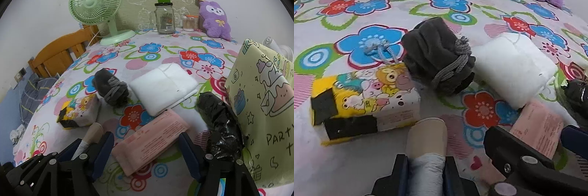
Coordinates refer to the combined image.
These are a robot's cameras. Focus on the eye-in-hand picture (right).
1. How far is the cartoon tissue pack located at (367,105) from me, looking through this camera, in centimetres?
13.0 cm
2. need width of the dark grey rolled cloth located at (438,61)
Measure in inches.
2.5 in
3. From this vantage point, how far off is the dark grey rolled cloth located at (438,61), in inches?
5.8 in
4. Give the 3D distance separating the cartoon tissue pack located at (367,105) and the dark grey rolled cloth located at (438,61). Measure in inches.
2.3 in
